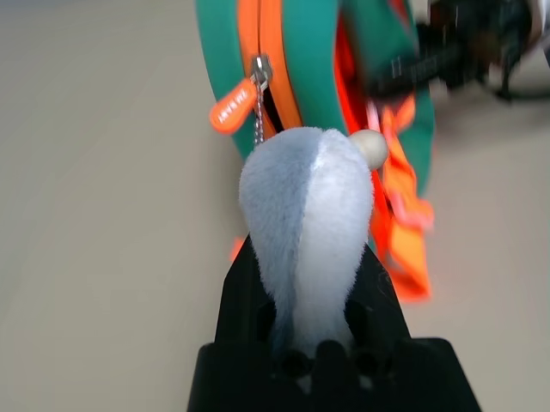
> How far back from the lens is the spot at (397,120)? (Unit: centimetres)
~25.9 centimetres
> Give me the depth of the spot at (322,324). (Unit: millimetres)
~79 millimetres
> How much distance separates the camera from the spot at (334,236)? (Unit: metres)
~0.082 metres
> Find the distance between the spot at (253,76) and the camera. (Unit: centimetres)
~14.6 centimetres
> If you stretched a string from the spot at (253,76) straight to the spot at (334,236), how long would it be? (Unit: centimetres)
~9.3 centimetres
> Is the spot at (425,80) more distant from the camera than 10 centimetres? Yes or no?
yes
